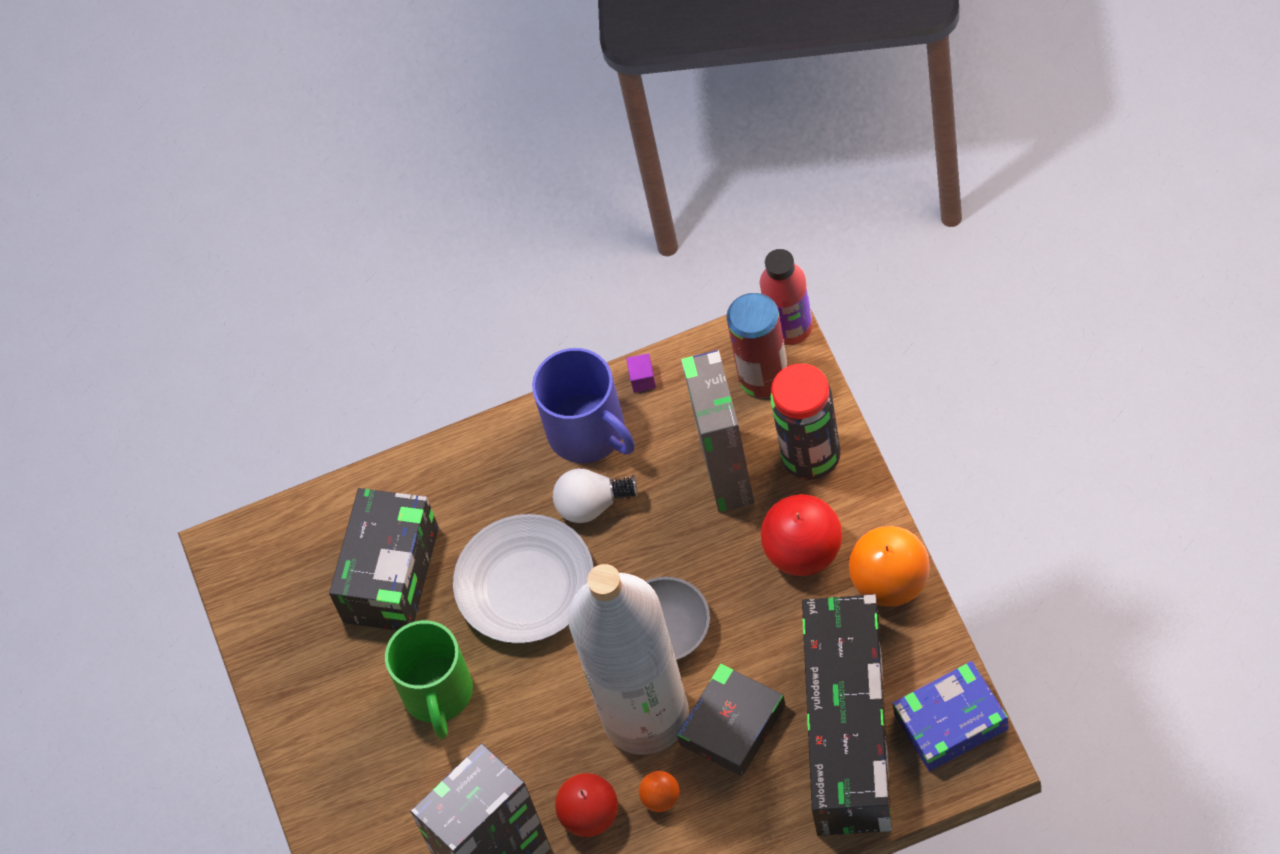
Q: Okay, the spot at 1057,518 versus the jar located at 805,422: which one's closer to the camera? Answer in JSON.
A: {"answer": "jar located at 805,422"}
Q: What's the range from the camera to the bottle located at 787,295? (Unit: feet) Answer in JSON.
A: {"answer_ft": 11.2}
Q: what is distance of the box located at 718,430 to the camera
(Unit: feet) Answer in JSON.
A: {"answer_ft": 10.7}
